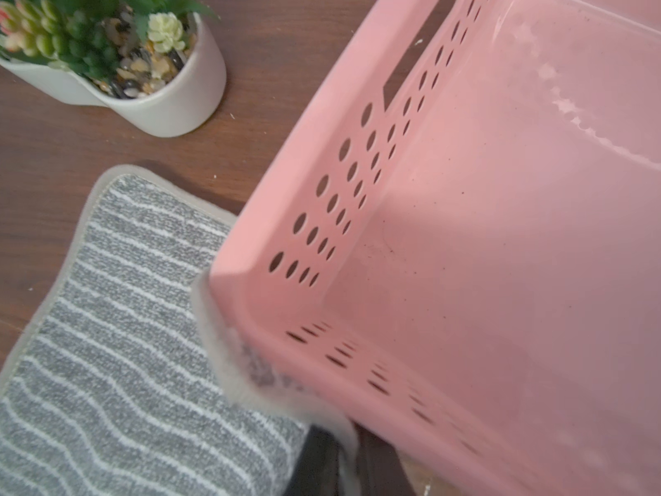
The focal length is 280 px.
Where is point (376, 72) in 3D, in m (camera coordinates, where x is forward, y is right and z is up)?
(0.085, 0.014, 0.050)

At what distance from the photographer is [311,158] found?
0.082 m

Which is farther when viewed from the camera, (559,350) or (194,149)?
(194,149)

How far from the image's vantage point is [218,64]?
185 millimetres

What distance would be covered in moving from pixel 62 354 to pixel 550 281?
0.978ft

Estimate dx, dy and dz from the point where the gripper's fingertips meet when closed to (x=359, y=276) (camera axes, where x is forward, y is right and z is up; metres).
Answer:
(0.066, 0.015, 0.036)

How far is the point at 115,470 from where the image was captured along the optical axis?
16.1 centimetres

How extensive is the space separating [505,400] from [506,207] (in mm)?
96

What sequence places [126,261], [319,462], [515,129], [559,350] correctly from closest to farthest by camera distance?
[319,462] → [559,350] → [515,129] → [126,261]

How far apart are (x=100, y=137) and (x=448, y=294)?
276mm

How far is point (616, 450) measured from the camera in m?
0.129

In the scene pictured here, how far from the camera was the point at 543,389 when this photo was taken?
0.138 m

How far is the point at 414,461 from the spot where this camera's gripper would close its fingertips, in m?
0.081

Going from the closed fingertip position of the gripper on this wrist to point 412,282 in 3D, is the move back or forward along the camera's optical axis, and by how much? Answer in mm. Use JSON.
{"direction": "forward", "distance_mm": 62}

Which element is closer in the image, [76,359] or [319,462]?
[319,462]

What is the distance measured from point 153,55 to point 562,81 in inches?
9.66

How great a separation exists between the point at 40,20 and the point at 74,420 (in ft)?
0.672

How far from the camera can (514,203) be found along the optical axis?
0.515 feet

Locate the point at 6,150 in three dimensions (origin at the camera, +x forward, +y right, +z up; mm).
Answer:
(233, -267, 75)

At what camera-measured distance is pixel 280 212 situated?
0.081 meters

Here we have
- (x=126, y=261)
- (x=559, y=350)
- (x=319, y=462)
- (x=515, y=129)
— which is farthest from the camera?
(x=126, y=261)

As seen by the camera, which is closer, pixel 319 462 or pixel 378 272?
pixel 319 462

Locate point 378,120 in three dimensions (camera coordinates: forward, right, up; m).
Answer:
(0.110, 0.019, 0.047)

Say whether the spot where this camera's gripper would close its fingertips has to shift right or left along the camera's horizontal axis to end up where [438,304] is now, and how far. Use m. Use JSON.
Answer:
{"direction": "right", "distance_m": 0.058}

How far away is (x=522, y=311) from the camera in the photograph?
146 millimetres

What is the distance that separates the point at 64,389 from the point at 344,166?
22.0 cm

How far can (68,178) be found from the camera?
0.217 m
